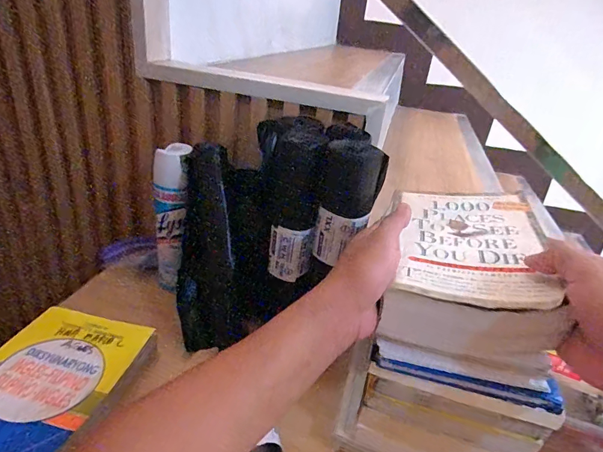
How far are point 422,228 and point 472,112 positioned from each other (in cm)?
143.0

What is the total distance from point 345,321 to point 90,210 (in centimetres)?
52.5

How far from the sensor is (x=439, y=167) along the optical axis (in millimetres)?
964

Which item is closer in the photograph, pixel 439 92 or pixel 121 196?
pixel 121 196

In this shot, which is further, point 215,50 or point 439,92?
point 439,92

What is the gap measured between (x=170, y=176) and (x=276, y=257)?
0.516ft

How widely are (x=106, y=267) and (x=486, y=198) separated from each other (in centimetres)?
48.8

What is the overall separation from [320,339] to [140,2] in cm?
42.1

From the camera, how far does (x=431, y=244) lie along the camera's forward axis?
1.162ft

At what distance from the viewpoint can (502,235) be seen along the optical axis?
0.359 meters

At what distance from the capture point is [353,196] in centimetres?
41.9

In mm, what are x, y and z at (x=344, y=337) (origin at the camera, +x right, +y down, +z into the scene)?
(30, 78, 282)

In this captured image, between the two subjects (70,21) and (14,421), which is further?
(70,21)

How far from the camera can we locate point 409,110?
1.564 metres

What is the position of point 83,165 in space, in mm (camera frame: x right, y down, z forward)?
(-316, -87, 585)

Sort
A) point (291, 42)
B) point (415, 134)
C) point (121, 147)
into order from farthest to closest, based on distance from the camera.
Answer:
1. point (415, 134)
2. point (291, 42)
3. point (121, 147)

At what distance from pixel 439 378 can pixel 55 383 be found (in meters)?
0.342

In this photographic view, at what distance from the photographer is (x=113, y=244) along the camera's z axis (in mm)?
566

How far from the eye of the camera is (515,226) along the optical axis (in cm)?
36.8

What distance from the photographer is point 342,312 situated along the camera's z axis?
277 millimetres

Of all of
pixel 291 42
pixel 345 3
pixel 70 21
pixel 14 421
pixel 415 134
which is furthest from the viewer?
pixel 345 3

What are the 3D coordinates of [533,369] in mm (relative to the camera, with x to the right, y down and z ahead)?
(175, 108, 305)

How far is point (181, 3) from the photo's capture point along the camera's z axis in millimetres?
527
